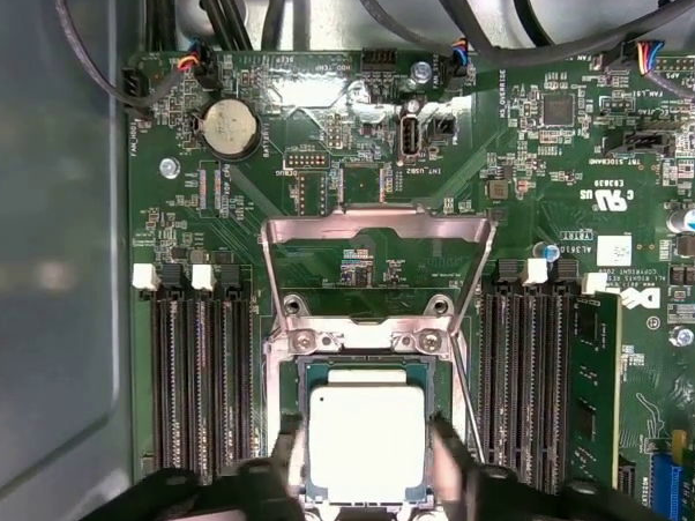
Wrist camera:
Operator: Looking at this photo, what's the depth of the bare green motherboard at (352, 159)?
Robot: Around 0.173m
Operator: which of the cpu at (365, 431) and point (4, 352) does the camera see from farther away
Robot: The cpu at (365, 431)
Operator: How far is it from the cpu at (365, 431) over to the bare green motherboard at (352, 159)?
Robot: Around 0.101m
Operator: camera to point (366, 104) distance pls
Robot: Around 0.173m
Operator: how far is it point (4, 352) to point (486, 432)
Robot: Around 0.158m
